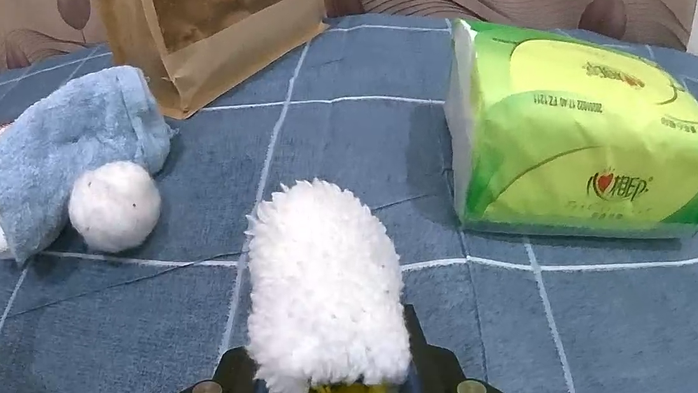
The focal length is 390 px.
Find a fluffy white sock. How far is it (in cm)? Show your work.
Pixel: (325, 271)
Edges: (251, 304), (400, 288)
Apparent size = √((400 − 251)² + (304 − 288)²) = 150 px
Physical size ≈ 3.9 cm
Depth = focal length × physical size / apparent size = 390 × 3.9 / 150 = 10.1 cm
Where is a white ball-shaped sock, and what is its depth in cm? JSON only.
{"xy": [116, 199], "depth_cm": 14.9}
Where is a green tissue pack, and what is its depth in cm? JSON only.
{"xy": [572, 135], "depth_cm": 12.2}
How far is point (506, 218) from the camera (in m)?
0.15
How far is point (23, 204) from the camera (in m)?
0.13
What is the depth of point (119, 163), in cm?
16.2
